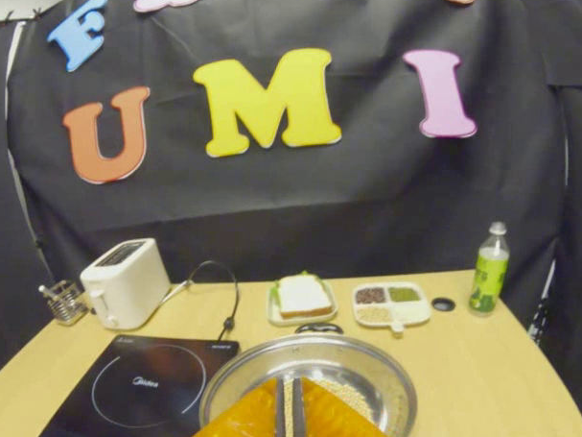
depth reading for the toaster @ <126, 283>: 59.3 centimetres
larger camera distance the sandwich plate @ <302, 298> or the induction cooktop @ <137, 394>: the sandwich plate
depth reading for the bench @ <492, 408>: 29.8 centimetres
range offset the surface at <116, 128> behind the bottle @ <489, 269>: 28.6 centimetres
